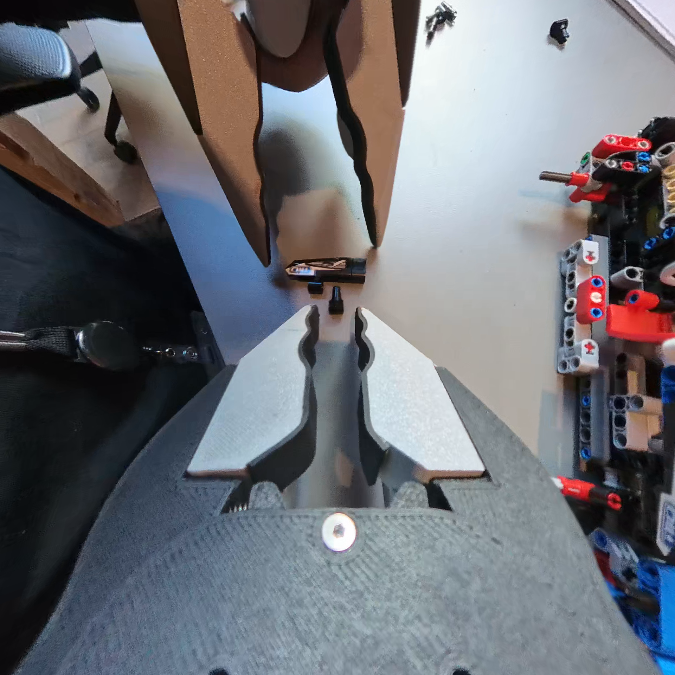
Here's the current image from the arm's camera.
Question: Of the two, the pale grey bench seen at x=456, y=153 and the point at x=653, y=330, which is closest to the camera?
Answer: the point at x=653, y=330

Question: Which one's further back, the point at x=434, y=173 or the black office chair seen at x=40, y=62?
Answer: the black office chair seen at x=40, y=62

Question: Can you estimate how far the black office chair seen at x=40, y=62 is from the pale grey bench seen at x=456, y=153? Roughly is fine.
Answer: 14 inches

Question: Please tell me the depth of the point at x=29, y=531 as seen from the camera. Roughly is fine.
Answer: 4 inches

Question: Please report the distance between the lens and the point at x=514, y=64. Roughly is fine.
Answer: 8 inches

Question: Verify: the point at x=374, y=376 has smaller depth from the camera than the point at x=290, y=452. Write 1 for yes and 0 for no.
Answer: 0

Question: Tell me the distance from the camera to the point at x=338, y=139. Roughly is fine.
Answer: 8 inches

